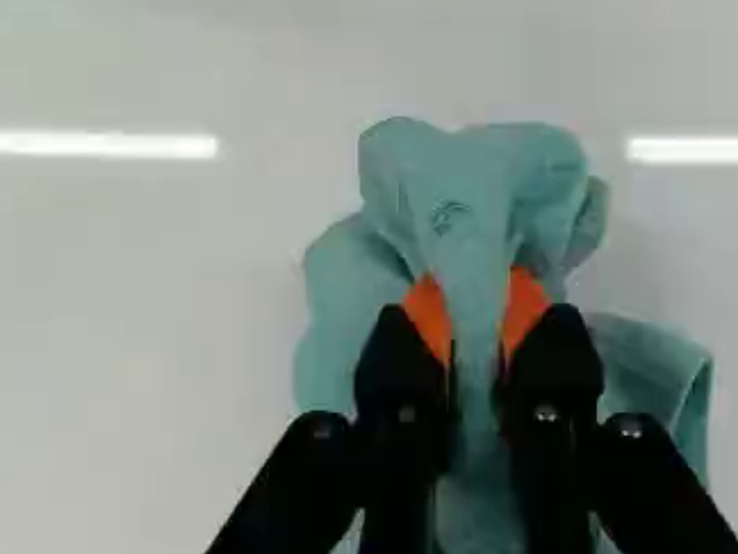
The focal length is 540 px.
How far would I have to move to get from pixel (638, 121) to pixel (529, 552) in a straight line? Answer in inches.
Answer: 10.1
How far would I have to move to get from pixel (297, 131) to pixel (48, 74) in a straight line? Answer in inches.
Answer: 6.1
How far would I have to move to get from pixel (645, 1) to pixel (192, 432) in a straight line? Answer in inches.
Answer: 13.6
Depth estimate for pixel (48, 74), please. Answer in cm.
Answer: 34.7
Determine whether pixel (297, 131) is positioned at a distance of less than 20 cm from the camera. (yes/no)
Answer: no
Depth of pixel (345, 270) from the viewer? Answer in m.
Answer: 0.183
